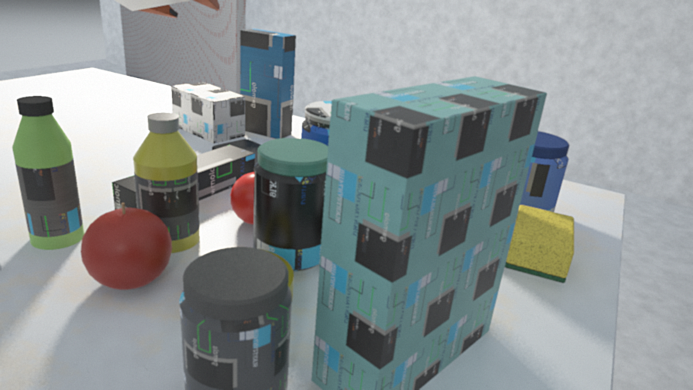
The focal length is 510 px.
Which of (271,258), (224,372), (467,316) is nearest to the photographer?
(224,372)

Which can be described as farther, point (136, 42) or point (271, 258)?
point (136, 42)

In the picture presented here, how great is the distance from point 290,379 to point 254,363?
7.8cm

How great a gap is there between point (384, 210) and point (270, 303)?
9.3 centimetres

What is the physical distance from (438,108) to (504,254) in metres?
0.177

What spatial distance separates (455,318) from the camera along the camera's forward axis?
39.6 centimetres

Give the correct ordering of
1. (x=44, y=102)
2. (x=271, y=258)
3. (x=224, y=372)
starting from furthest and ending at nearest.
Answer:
(x=44, y=102), (x=271, y=258), (x=224, y=372)

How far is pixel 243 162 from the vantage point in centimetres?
70.7

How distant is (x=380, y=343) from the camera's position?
0.325m

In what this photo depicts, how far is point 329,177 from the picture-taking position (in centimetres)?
32.1

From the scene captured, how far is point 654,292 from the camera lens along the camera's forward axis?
6.979ft

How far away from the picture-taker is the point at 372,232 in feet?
1.003

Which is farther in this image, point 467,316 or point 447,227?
point 467,316

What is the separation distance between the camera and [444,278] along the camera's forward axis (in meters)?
0.356

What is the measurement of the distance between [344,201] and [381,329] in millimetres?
83

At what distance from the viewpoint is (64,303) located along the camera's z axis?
45.1 centimetres

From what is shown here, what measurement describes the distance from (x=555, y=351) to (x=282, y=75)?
23.88 inches

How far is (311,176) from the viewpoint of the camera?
48.8cm

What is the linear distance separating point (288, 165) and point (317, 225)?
0.235 feet

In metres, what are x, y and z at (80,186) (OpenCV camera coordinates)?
(-0.346, -0.011, 0.666)

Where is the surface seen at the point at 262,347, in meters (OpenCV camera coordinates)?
(-0.053, 0.095, 0.322)

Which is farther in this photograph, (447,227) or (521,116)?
(521,116)

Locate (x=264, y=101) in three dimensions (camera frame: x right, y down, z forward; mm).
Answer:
(-143, -162, 892)
